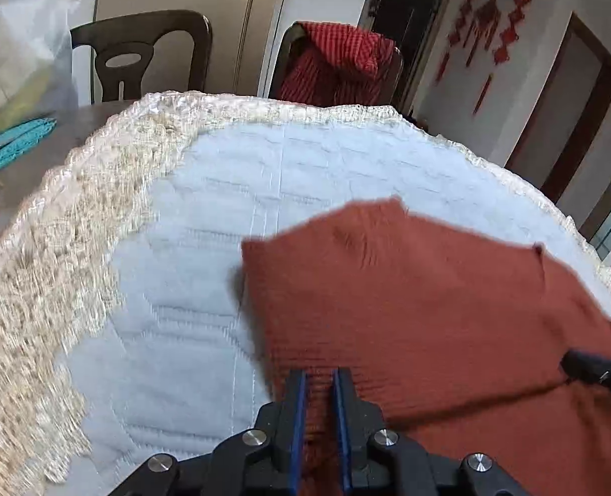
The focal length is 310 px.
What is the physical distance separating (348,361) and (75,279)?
16.0 centimetres

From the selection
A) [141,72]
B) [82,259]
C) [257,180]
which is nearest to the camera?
[82,259]

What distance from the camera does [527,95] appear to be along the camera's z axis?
162.4cm

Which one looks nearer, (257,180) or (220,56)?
(257,180)

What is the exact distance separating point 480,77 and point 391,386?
2.871m

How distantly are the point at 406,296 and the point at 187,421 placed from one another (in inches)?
5.34

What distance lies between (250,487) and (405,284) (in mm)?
150

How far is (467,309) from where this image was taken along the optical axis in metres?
0.179

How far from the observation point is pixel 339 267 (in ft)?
0.584

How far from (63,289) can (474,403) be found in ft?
0.774

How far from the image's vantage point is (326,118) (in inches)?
16.43

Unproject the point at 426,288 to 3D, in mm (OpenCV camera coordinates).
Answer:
(76, 24, 184)

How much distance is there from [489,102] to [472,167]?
2.231 meters

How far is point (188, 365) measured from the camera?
12.3 cm

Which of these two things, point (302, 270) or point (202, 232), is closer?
point (302, 270)

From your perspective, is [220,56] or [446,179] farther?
[220,56]

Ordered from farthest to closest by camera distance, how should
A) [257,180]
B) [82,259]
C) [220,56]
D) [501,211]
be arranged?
1. [220,56]
2. [501,211]
3. [257,180]
4. [82,259]

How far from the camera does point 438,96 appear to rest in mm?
2703

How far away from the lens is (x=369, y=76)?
0.812 m

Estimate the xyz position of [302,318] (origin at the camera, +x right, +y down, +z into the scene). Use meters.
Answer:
(-0.001, 0.033, 0.142)

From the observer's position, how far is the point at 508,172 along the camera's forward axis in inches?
20.64

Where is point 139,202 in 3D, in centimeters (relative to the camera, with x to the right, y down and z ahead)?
(-12.2, -3.8, 20.4)

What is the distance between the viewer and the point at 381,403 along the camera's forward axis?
0.117 m
